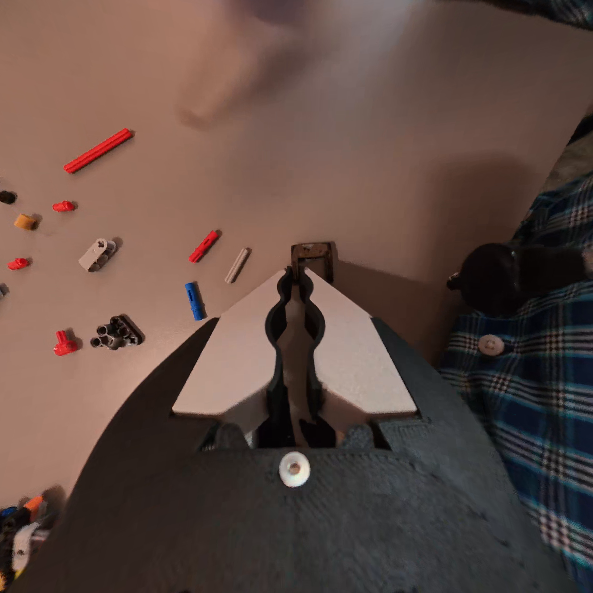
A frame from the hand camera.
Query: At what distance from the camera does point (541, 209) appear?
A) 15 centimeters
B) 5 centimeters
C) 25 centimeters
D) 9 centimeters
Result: A) 15 centimeters
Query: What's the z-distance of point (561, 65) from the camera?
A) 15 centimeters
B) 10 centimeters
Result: A) 15 centimeters
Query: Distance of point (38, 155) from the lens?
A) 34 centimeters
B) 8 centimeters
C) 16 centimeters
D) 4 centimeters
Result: C) 16 centimeters
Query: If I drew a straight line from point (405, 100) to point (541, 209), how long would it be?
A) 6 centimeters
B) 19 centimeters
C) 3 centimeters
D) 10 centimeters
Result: D) 10 centimeters
